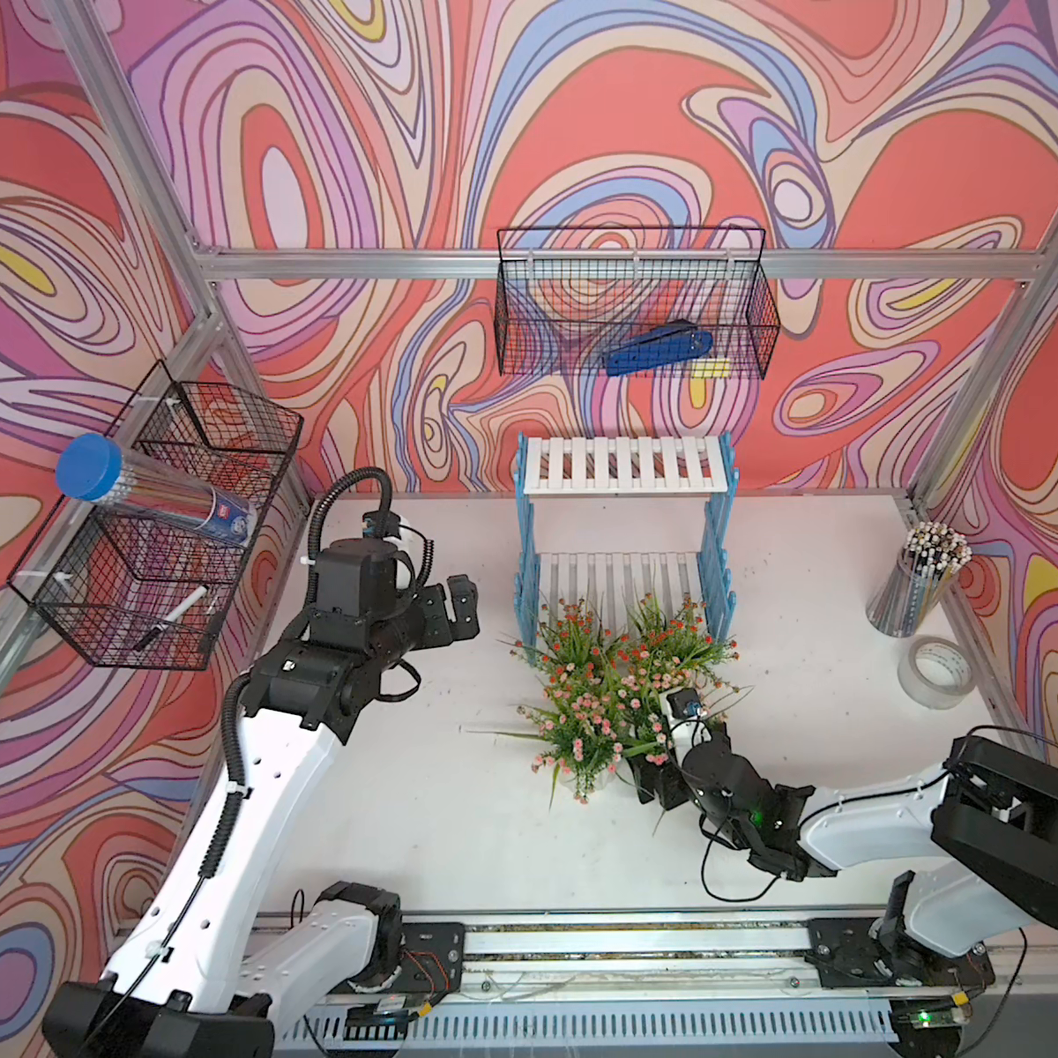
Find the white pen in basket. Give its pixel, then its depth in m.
(156, 630), 0.722 m
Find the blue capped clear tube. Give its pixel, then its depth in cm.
(115, 474), 64.3 cm
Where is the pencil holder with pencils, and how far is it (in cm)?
(932, 555), 90.2 cm
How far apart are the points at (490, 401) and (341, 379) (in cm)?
24.5
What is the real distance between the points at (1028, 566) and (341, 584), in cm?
97.4
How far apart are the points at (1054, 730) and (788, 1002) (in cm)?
55.0
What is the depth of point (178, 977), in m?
0.38
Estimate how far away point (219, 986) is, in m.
0.39
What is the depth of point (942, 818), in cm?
47.9
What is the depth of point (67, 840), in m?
0.70
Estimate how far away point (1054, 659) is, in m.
0.92
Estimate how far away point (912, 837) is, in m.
0.51
